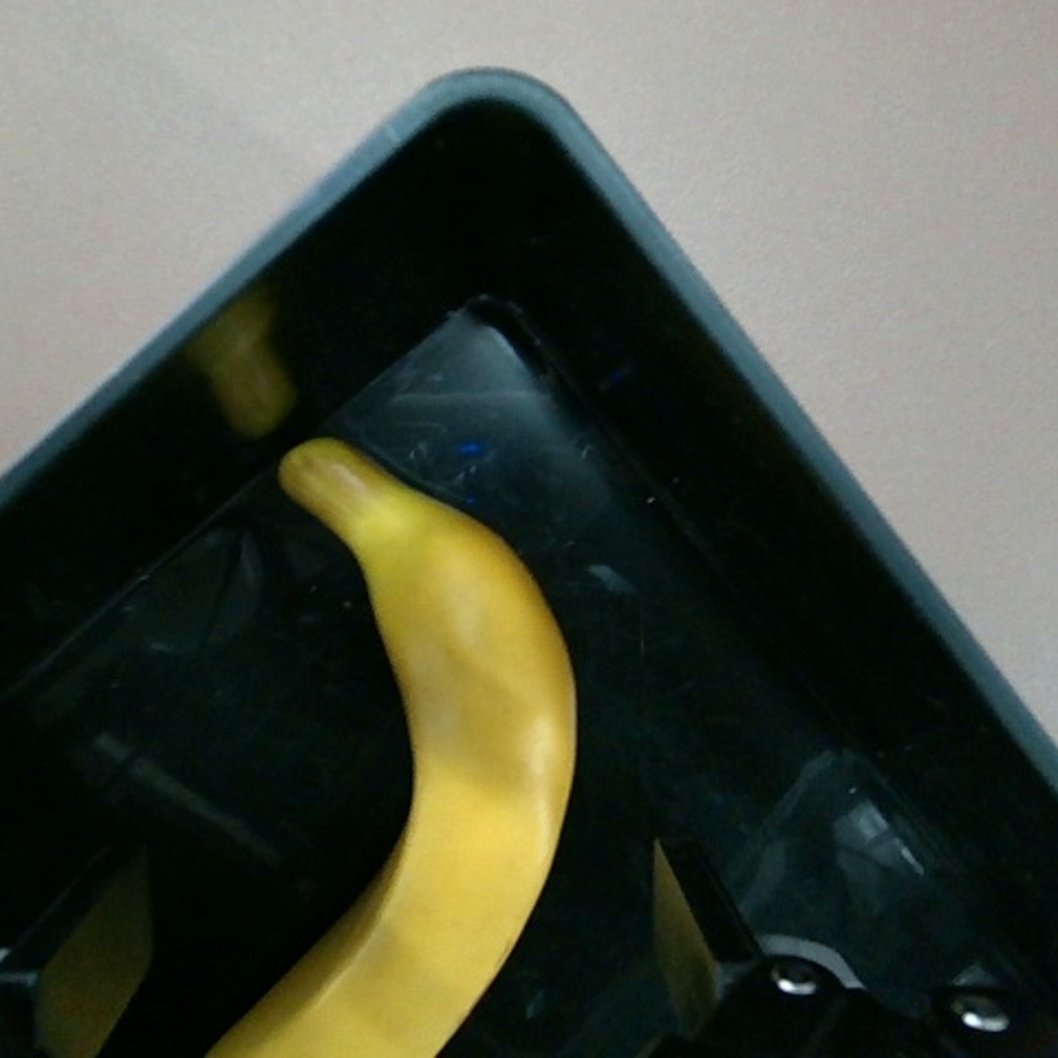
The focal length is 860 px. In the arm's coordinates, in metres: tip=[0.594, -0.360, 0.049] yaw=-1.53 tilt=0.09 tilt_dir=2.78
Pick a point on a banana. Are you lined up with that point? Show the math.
Banana: pixel (477, 706)
Where the gripper would land: (418, 801)
Error right in the image: about 0.014 m
Error up in the image: about 0.021 m
Image right, in the arm's axes = (cos(yaw), sin(yaw)) = (cos(-1.53), sin(-1.53)) = (0.041, -0.999)
Image up, in the arm's axes = (-sin(yaw), cos(yaw)) = (0.999, 0.041)
Move = error right * image right + error up * image up = 0.014 * (0.041, -0.999) + 0.021 * (0.999, 0.041) = (0.022, -0.013) m
Goal = tip + move = (0.594, -0.360) + (0.022, -0.013) = (0.616, -0.373) m
Length of the move = sqrt(0.022^2 + (-0.013)^2) = 0.026 m
Lined up (within 0.02 m)? 0.026 >= 0.02, so no
